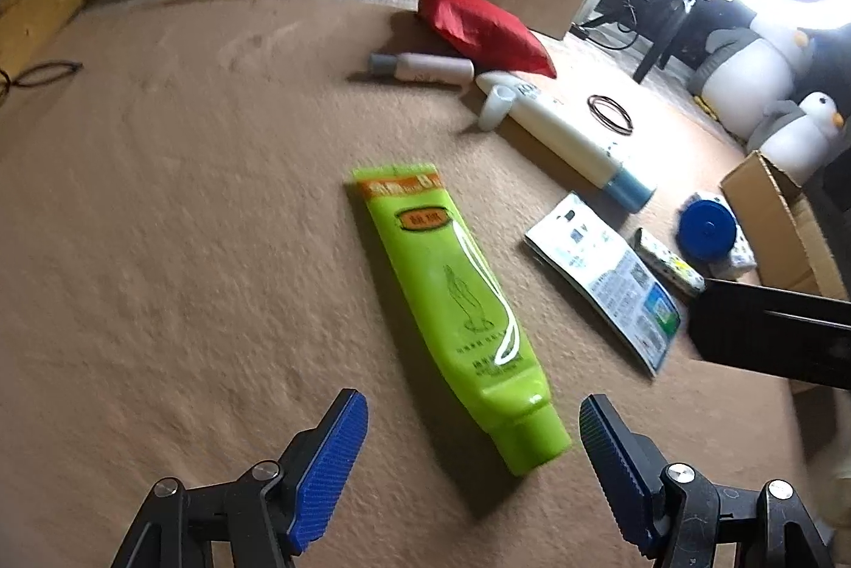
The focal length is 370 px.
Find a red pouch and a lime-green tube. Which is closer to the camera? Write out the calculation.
Red pouch: at (483, 32), depth ≈ 22.0 cm
Lime-green tube: at (483, 354), depth ≈ 14.4 cm
Depths: 14.4 < 22.0
Closer to the camera: lime-green tube
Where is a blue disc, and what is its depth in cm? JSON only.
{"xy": [706, 230], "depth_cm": 24.4}
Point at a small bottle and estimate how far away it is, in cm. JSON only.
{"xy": [426, 68], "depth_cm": 21.5}
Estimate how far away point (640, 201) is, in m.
0.224
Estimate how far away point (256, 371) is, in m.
0.123
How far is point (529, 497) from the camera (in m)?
0.140
